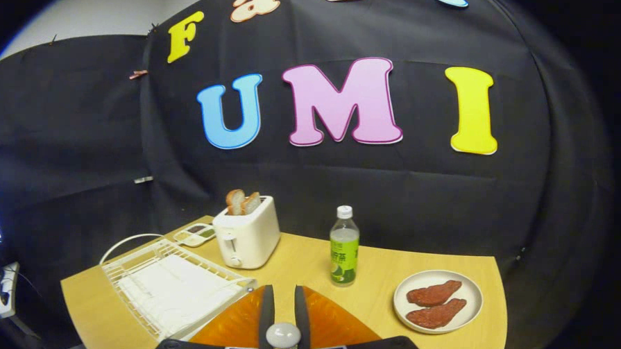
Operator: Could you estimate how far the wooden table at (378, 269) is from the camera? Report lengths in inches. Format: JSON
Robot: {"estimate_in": 19.9}
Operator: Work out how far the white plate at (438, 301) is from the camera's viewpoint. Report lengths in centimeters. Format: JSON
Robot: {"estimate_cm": 33.1}
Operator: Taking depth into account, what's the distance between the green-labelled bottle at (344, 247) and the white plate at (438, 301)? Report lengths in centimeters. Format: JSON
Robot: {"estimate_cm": 24.5}
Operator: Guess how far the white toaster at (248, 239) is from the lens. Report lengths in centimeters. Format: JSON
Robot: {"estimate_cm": 51.1}
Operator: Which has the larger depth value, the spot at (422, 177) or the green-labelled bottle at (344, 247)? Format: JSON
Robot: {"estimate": "spot at (422, 177)"}
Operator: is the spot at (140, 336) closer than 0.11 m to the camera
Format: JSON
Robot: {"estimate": false}
